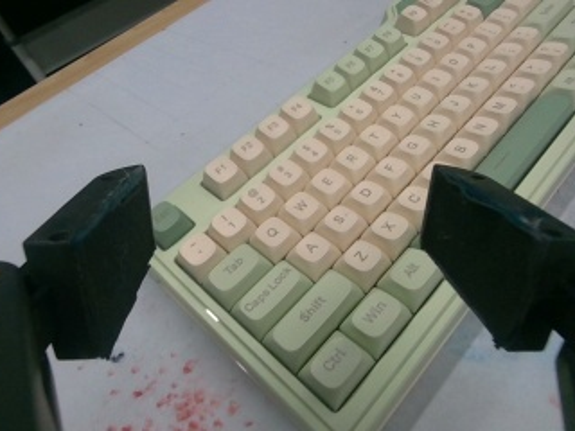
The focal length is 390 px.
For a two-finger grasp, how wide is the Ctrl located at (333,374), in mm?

Around 21 mm across.

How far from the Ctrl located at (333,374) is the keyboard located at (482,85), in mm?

Just about 172 mm.

